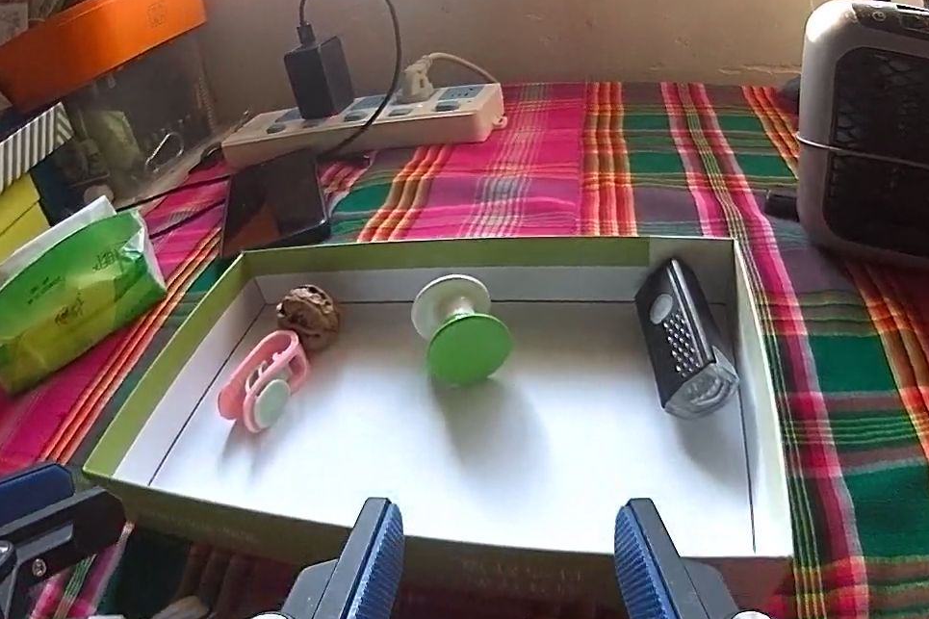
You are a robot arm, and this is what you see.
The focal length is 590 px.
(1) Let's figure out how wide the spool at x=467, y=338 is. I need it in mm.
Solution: I'd estimate 28 mm.
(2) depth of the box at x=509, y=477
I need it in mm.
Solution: The box at x=509, y=477 sits about 205 mm away.
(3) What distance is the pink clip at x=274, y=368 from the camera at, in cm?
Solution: Looks like 24 cm.
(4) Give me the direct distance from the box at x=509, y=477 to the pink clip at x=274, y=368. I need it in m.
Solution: 0.11 m
